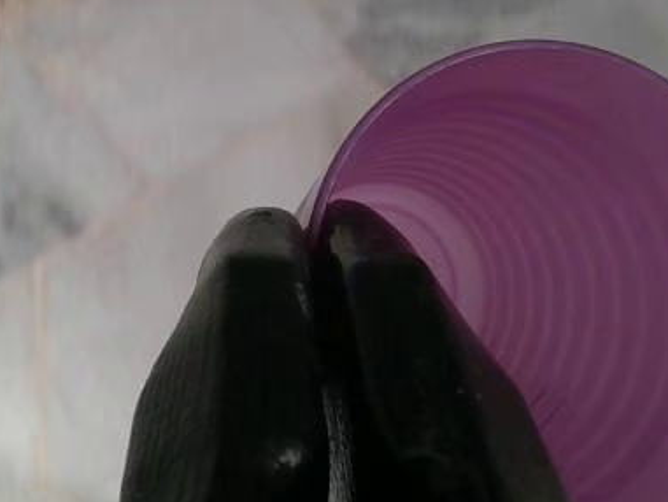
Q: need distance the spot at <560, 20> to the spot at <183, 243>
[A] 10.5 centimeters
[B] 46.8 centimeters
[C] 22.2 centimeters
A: B
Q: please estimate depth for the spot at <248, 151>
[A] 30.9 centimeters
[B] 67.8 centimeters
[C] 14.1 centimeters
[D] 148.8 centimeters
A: B
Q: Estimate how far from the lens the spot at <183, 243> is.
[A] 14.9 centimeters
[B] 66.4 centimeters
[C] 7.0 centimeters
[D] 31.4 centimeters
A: B
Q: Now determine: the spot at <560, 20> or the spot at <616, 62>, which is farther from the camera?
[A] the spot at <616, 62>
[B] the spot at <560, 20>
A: B
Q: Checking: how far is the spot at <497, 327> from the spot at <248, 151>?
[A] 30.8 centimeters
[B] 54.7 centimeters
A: B
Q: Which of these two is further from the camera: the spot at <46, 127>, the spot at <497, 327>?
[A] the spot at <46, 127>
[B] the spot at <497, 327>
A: A
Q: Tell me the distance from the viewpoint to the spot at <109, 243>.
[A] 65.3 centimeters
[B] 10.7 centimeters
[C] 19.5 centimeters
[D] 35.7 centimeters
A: A
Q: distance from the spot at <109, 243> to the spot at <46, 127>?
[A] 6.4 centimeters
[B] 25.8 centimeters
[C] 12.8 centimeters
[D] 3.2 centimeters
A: C
